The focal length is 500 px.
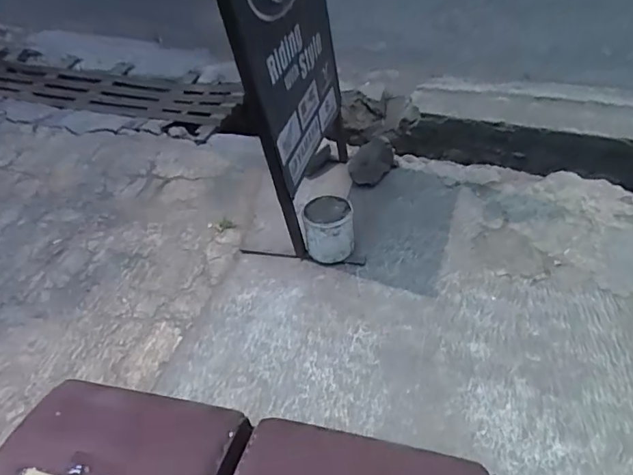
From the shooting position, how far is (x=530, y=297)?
158.3cm

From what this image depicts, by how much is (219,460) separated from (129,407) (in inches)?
11.64

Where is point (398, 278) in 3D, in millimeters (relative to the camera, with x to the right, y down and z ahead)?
(283, 141, 1694)

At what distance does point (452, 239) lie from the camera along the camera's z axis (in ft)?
5.902

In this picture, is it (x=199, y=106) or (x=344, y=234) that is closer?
(x=344, y=234)

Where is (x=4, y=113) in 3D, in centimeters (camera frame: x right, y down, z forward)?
(-141.7, -56.4, 228.0)

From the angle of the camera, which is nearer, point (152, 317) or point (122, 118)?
point (152, 317)

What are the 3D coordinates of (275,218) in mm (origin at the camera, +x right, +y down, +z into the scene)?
(-154, -74, 1888)

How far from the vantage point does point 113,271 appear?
181.8cm

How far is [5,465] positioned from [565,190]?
1.996 meters

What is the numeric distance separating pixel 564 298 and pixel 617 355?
0.224 metres

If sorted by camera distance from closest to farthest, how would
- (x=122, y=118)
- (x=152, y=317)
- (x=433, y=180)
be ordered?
1. (x=152, y=317)
2. (x=433, y=180)
3. (x=122, y=118)

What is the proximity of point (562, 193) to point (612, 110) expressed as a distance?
0.711 metres

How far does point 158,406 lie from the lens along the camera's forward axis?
1311mm

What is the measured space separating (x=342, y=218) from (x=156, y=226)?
770 millimetres

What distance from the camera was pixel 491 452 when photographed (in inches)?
50.22

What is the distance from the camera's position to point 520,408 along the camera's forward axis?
134.3cm

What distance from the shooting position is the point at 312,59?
1.763 m

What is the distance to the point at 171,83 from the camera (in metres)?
2.600

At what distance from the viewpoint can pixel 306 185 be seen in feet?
6.498

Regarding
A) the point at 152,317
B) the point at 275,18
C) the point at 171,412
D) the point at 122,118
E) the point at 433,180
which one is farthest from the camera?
the point at 122,118

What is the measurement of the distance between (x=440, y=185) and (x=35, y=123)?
180.6cm

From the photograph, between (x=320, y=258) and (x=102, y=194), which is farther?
(x=102, y=194)
